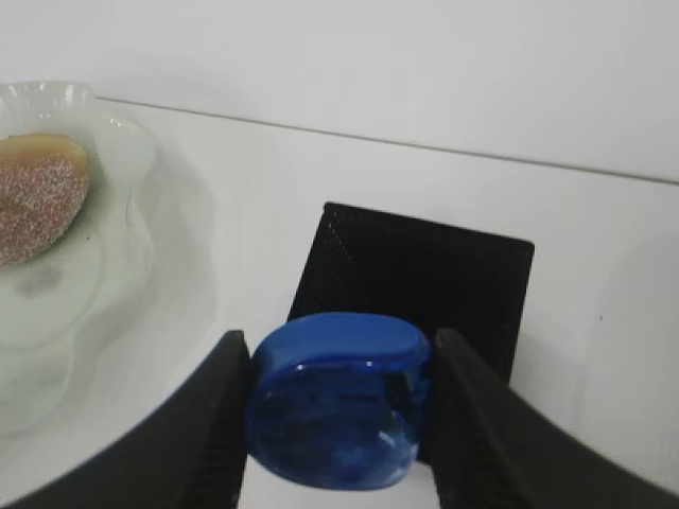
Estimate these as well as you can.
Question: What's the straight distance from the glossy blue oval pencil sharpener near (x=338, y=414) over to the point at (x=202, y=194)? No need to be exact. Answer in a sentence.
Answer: My estimate is 26 cm.

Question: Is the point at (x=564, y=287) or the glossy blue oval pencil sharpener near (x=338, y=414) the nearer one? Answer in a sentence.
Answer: The closer one is the glossy blue oval pencil sharpener near (x=338, y=414).

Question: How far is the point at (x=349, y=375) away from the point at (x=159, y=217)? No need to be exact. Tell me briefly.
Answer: Straight line: 27 cm.

